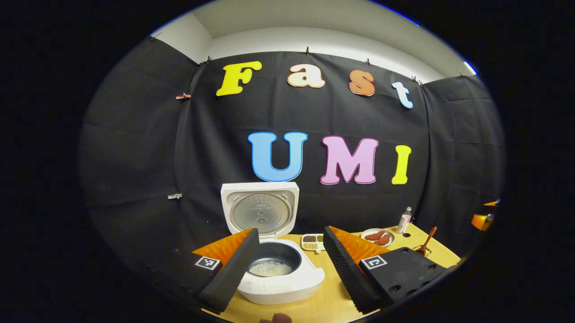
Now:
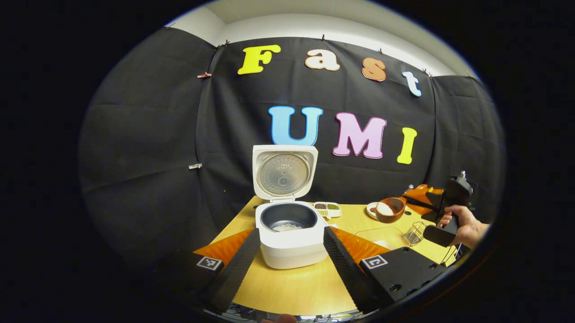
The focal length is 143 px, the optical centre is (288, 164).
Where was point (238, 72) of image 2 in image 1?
[216, 93]
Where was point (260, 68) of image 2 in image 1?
[240, 88]
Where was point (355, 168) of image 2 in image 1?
[346, 195]
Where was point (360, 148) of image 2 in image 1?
[350, 174]
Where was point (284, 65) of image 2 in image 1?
[265, 85]
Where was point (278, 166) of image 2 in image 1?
[253, 207]
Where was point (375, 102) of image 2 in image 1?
[365, 120]
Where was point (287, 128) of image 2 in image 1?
[269, 158]
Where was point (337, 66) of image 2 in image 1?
[322, 82]
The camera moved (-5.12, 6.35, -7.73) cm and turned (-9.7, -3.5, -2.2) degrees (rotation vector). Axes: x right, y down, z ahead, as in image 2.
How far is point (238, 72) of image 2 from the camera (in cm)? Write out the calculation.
Match in image 1: (216, 93)
Lens distortion: too large to triangulate
Estimated depth: about 75.3 cm
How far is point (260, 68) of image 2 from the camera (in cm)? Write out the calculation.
Match in image 1: (240, 88)
Lens distortion: too large to triangulate
Estimated depth: about 74.8 cm
